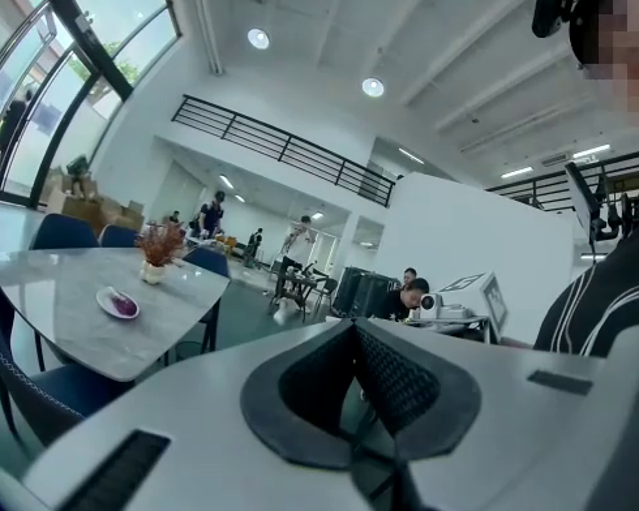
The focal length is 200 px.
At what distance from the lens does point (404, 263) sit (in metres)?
3.615

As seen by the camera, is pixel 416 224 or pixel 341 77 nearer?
pixel 416 224

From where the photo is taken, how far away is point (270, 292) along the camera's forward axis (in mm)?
4317

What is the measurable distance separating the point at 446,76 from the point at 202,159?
644.1cm

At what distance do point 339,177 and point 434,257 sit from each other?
291.5cm

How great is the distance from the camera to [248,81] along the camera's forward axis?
153.07 inches

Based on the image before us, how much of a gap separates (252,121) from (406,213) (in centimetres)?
429.9

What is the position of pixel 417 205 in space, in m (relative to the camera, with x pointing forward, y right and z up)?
(3.743, 2.080, 1.036)

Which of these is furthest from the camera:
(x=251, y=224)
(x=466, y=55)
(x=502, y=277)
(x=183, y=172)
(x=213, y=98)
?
(x=251, y=224)

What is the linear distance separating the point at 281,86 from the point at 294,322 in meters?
5.513

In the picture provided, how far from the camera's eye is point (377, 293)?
3.192 meters

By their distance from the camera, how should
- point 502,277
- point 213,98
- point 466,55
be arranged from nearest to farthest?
point 502,277 → point 466,55 → point 213,98

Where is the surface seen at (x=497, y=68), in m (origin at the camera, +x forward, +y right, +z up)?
(2.020, 3.806, 4.018)

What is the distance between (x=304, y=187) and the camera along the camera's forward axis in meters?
4.435

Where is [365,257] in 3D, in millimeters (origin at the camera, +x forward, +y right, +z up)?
(6243, 1480, -82)

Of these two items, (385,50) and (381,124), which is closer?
(385,50)

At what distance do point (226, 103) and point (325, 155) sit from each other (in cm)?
289.8

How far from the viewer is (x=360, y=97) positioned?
4300 mm

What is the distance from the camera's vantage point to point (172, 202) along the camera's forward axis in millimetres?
5191

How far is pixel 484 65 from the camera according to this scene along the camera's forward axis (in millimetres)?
2153

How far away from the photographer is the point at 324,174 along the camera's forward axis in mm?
4509

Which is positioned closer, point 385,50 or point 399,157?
point 385,50

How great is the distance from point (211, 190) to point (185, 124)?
8.606 ft
